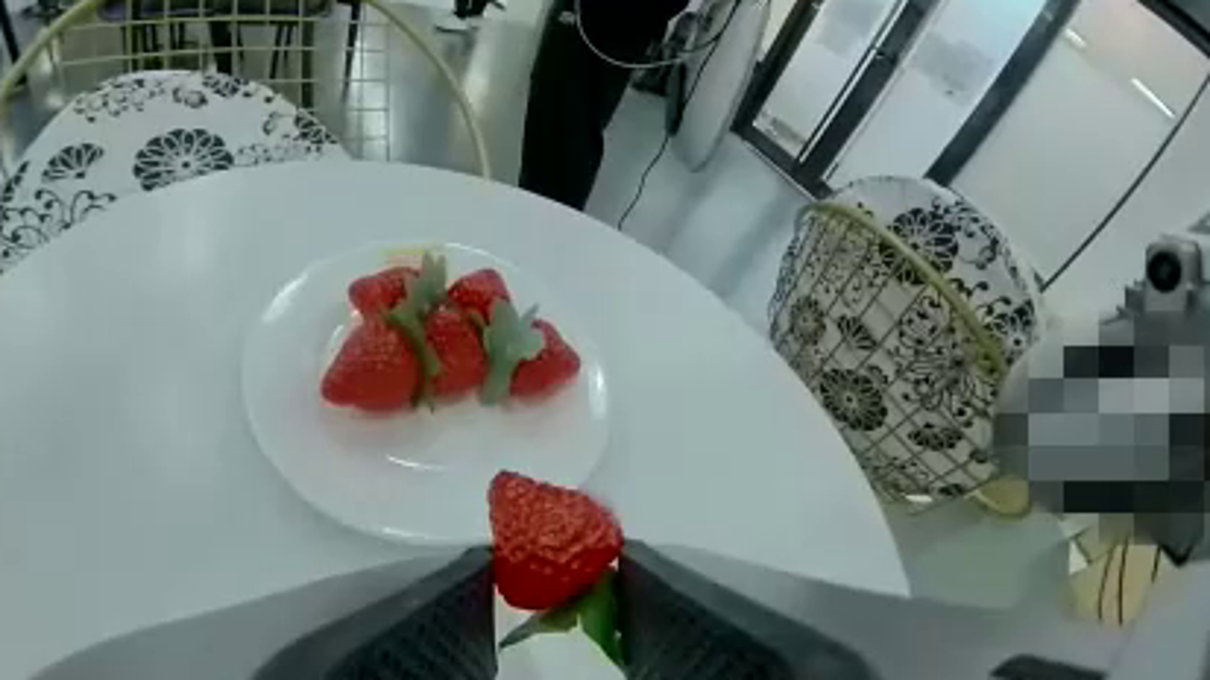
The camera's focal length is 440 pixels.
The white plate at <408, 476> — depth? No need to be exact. 15 cm
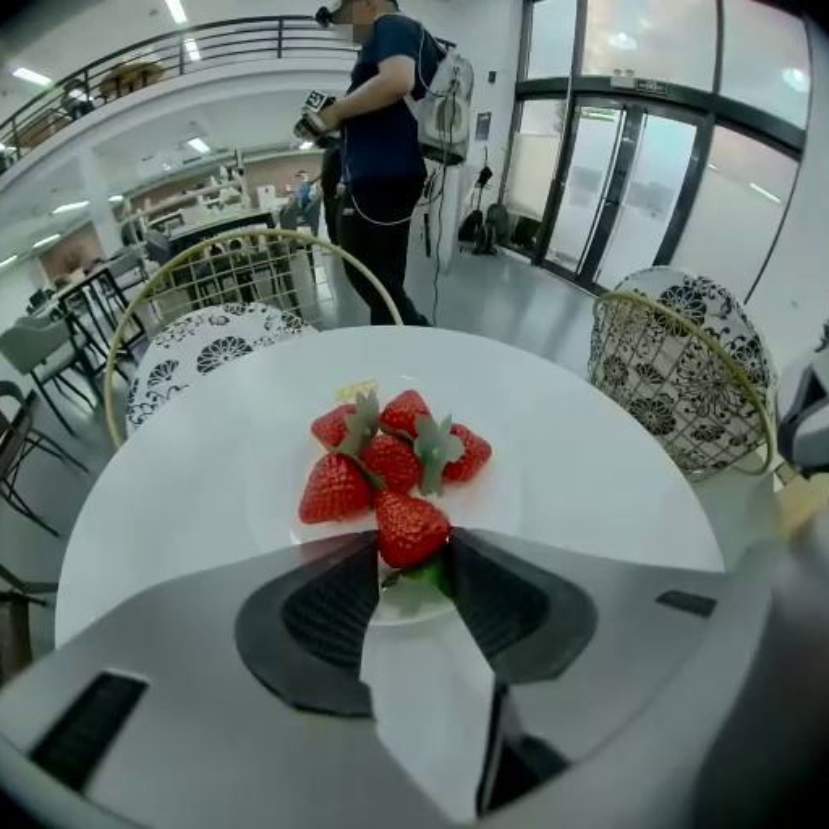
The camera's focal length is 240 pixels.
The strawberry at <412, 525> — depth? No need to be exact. 11 cm
